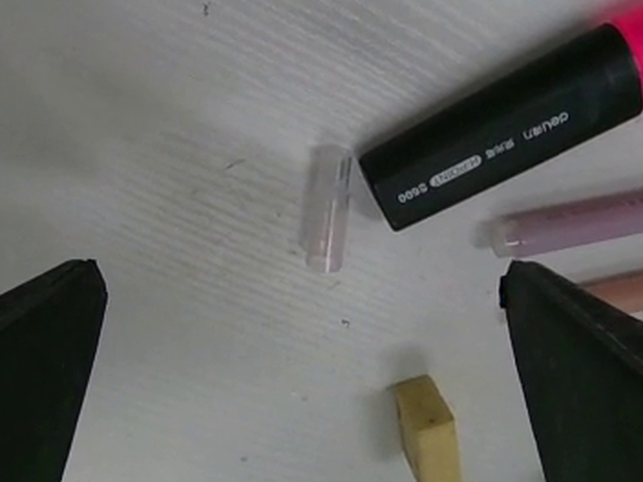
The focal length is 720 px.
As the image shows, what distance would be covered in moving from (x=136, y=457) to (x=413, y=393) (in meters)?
0.087

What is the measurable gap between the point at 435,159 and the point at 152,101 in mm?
71

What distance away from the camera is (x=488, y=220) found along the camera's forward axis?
20.7cm

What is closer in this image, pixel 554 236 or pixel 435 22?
pixel 435 22

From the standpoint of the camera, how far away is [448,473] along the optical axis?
0.225 metres

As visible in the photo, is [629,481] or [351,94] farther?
[351,94]

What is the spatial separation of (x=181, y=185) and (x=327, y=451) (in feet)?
0.354

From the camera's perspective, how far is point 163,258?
18.7 centimetres

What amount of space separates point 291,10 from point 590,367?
104mm

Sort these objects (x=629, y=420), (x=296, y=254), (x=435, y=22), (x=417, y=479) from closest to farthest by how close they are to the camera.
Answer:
(x=629, y=420) < (x=435, y=22) < (x=296, y=254) < (x=417, y=479)

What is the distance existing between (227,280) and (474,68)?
0.086m

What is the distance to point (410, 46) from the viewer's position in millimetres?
175

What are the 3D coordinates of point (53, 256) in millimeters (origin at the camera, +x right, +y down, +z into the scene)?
(-67, 4, 180)

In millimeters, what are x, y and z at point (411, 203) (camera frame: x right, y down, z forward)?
(23, -10, 184)

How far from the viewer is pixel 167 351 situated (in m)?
0.202

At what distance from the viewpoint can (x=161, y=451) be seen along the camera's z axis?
220mm

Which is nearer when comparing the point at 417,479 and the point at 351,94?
the point at 351,94

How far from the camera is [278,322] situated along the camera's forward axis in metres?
0.207

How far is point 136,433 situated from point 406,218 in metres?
0.103

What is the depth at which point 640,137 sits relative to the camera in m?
0.206

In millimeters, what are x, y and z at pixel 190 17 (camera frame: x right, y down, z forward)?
(-29, -51, 159)

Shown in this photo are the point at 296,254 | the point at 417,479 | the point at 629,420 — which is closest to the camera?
the point at 629,420

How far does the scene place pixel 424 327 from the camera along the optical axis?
0.221m
